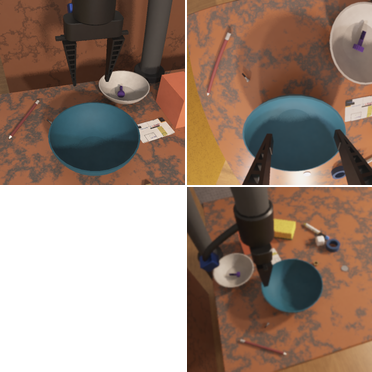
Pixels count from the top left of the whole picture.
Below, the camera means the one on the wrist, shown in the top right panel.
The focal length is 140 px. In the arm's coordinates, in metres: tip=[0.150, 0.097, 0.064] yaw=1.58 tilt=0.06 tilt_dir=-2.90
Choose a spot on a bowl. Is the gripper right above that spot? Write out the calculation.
Bowl: at (294, 131)
Spot straight below the gripper: (299, 96)
Gap right in the image: about -0.011 m
Gap up in the image: about -0.096 m
Image right, in the arm's axes = (cos(yaw), sin(yaw)) = (cos(1.58), sin(1.58)) = (-0.009, 1.000)
Image up, in the arm's axes = (-sin(yaw), cos(yaw)) = (-1.000, -0.009)
Move = gap right * image right + gap up * image up = -0.011 * (-0.009, 1.000) + (-0.096) * (-1.000, -0.009) = (0.096, -0.010) m
Goal = tip + move = (0.150, 0.097) + (0.096, -0.010) = (0.246, 0.087) m
Length of the move = sqrt(0.096^2 + (-0.010)^2) = 0.097 m
Lined up (within 0.02 m)? 0.097 >= 0.02, so no
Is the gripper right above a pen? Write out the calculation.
Pen: at (218, 61)
Spot straight below the gripper: (299, 96)
Gap right in the image: about -0.142 m
Gap up in the image: about 0.062 m
Image right, in the arm's axes = (cos(yaw), sin(yaw)) = (cos(1.58), sin(1.58)) = (-0.009, 1.000)
Image up, in the arm's axes = (-sin(yaw), cos(yaw)) = (-1.000, -0.009)
Move = gap right * image right + gap up * image up = -0.142 * (-0.009, 1.000) + 0.062 * (-1.000, -0.009) = (-0.061, -0.143) m
Goal = tip + move = (0.150, 0.097) + (-0.061, -0.143) = (0.089, -0.046) m
Length of the move = sqrt((-0.061)^2 + (-0.143)^2) = 0.155 m
Lined up (within 0.02 m)? 0.155 >= 0.02, so no
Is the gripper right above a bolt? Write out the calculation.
Bolt: at (246, 77)
Spot straight below the gripper: (299, 96)
Gap right in the image: about -0.092 m
Gap up in the image: about 0.028 m
Image right, in the arm's axes = (cos(yaw), sin(yaw)) = (cos(1.58), sin(1.58)) = (-0.009, 1.000)
Image up, in the arm's axes = (-sin(yaw), cos(yaw)) = (-1.000, -0.009)
Move = gap right * image right + gap up * image up = -0.092 * (-0.009, 1.000) + 0.028 * (-1.000, -0.009) = (-0.027, -0.092) m
Goal = tip + move = (0.150, 0.097) + (-0.027, -0.092) = (0.123, 0.005) m
Length of the move = sqrt((-0.027)^2 + (-0.092)^2) = 0.096 m
Lined up (within 0.02 m)? 0.096 >= 0.02, so no
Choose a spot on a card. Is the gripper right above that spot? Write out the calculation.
Card: at (362, 107)
Spot straight below the gripper: (299, 96)
Gap right in the image: about 0.136 m
Gap up in the image: about -0.049 m
Image right, in the arm's axes = (cos(yaw), sin(yaw)) = (cos(1.58), sin(1.58)) = (-0.009, 1.000)
Image up, in the arm's axes = (-sin(yaw), cos(yaw)) = (-1.000, -0.009)
Move = gap right * image right + gap up * image up = 0.136 * (-0.009, 1.000) + (-0.049) * (-1.000, -0.009) = (0.048, 0.136) m
Goal = tip + move = (0.150, 0.097) + (0.048, 0.136) = (0.198, 0.233) m
Length of the move = sqrt(0.048^2 + 0.136^2) = 0.144 m
Lined up (within 0.02 m)? 0.144 >= 0.02, so no
